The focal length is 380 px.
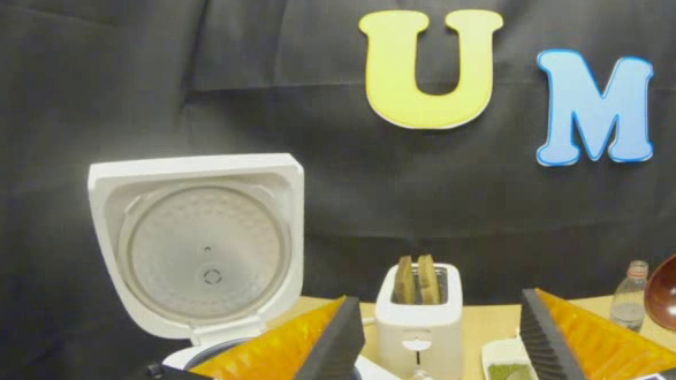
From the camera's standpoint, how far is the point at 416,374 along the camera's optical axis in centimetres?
49.9

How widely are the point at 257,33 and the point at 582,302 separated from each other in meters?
1.141

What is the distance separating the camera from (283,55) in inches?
35.64

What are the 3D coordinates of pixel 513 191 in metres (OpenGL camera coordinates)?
(0.421, -0.013, -0.821)

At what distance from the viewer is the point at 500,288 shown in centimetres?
86.8

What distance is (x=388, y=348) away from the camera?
1.654 ft

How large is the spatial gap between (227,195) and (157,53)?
695 mm

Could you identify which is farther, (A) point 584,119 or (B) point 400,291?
(A) point 584,119

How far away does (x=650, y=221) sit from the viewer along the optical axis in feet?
2.320

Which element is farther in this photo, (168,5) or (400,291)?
(168,5)

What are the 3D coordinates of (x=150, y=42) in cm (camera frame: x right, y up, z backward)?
(-52.5, 40.2, -81.1)

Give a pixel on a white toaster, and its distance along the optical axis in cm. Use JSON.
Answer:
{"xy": [418, 331], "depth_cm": 48.0}

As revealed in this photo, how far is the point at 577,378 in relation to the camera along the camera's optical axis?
7.3 centimetres

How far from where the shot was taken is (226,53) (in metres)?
0.936

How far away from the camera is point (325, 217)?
0.930 metres

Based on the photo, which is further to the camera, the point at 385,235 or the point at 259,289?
the point at 385,235

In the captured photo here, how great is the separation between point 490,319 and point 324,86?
0.731m

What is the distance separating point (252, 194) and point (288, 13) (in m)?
0.721
